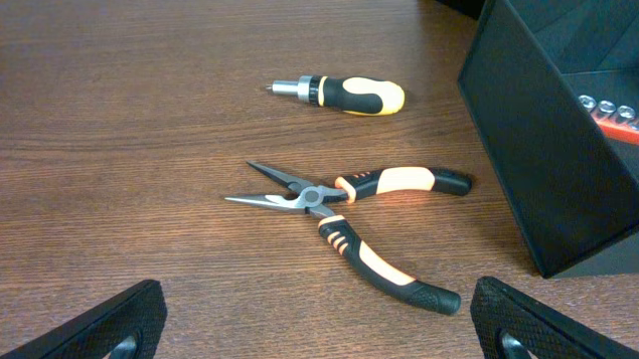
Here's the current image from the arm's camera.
Let me know the depth of pixel <503, 40>. (Unit: inches) Return JSON. Answer: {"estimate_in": 8.8}
What's the range from the camera to pixel <83, 59>, in inches? Return JSON. Answer: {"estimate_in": 13.1}
What's farther from the viewpoint: pixel <53, 86> or pixel <541, 62>? Return JSON. Answer: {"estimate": "pixel <53, 86>"}
In terms of distance to the camera, which is greater: pixel <483, 85> or pixel <392, 297>? Return JSON. Answer: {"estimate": "pixel <483, 85>"}
How far does pixel <443, 177> lie from the point of view of this shot, in inches? Return JSON. Answer: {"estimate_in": 8.6}
Checking: how far is pixel <503, 40> from pixel <443, 177>, in inches? Return JSON. Answer: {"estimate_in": 4.1}
